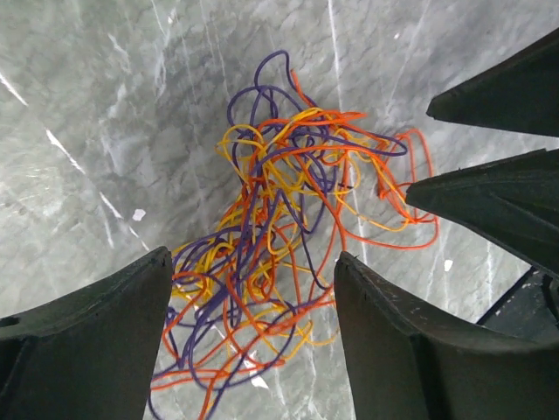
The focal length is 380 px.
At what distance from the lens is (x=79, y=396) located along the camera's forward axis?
2.90 inches

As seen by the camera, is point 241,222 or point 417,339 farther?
point 241,222

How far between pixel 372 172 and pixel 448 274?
0.119m

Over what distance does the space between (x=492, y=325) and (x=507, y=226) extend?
23.0 cm

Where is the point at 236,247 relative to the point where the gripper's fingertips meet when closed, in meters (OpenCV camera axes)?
(-0.015, 0.004, 0.074)

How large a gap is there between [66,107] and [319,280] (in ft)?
0.610

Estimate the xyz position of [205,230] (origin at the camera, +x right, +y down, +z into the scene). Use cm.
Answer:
(-4.4, 1.2, 22.5)

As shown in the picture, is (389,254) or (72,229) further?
(389,254)

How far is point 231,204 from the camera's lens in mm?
229

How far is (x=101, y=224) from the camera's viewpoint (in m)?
0.201

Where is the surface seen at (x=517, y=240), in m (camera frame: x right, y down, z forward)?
(0.104, 0.013, 0.167)

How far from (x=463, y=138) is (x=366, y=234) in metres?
0.110

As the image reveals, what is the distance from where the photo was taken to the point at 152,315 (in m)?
0.119

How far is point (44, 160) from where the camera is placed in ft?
0.608

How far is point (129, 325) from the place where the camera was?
0.100 metres

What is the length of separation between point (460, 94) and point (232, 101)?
124 millimetres

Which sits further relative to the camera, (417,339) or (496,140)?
(496,140)

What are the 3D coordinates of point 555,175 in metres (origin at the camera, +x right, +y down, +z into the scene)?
(0.098, -0.012, 0.136)

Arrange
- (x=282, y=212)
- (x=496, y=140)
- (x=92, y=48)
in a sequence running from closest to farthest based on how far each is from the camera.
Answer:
(x=92, y=48) → (x=282, y=212) → (x=496, y=140)

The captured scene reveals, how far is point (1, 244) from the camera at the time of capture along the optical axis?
184mm

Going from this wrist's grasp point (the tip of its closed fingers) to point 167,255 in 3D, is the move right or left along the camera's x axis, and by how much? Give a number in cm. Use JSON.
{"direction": "left", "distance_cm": 3.1}

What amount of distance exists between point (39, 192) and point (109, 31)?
0.290ft

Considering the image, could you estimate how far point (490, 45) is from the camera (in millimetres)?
288

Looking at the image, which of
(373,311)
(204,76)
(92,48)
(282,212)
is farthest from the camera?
(282,212)

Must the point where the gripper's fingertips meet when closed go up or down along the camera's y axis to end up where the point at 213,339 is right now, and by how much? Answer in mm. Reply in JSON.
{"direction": "down", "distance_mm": 65}

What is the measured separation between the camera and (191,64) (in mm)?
206

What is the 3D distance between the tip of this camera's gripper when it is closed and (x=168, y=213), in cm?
8.6
